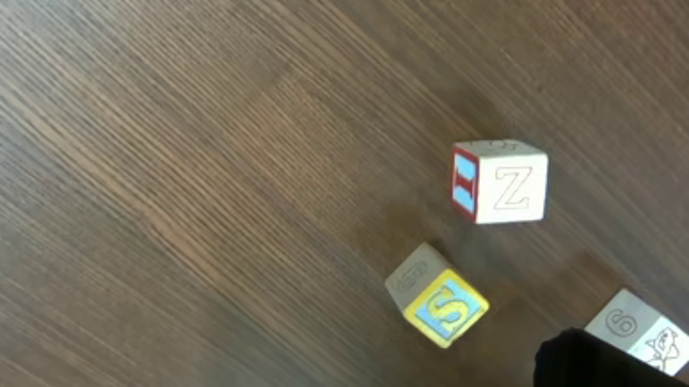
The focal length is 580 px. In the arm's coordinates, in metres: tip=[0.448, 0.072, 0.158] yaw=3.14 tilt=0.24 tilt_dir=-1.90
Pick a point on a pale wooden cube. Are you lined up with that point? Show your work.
Pale wooden cube: pixel (499, 171)
Where the gripper would land: (244, 147)
Offset right in the image ≈ 0.106 m
Offset up in the image ≈ -0.005 m
Image right, in the arm's axes = (cos(yaw), sin(yaw)) = (cos(3.14), sin(3.14)) = (-1.000, 0.002)
Image up, in the arm's axes = (-sin(yaw), cos(yaw)) = (-0.002, -1.000)
Move = offset right × image right + offset up × image up = 0.106 × (-1.000, 0.002) + (-0.005) × (-0.002, -1.000) = (-0.106, 0.005) m
New position = tip + move = (0.448, 0.072) + (-0.106, 0.005) = (0.342, 0.077) m
Distance to move = √((-0.106)² + 0.005²) = 0.106 m
Lined up (within 0.02 m)? 0.106 ≥ 0.02, so no
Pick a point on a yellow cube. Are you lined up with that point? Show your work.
Yellow cube: pixel (441, 304)
Where the gripper would land: (244, 147)
Offset right in the image ≈ 0.085 m
Offset up in the image ≈ -0.065 m
Image right, in the arm's axes = (cos(yaw), sin(yaw)) = (cos(3.14), sin(3.14)) = (-1.000, 0.002)
Image up, in the arm's axes = (-sin(yaw), cos(yaw)) = (-0.002, -1.000)
Move = offset right × image right + offset up × image up = 0.085 × (-1.000, 0.002) + (-0.065) × (-0.002, -1.000) = (-0.085, 0.065) m
New position = tip + move = (0.448, 0.072) + (-0.085, 0.065) = (0.363, 0.137) m
Distance to move = √((-0.085)² + 0.065²) = 0.107 m
Lined up (within 0.02 m)? 0.107 ≥ 0.02, so no
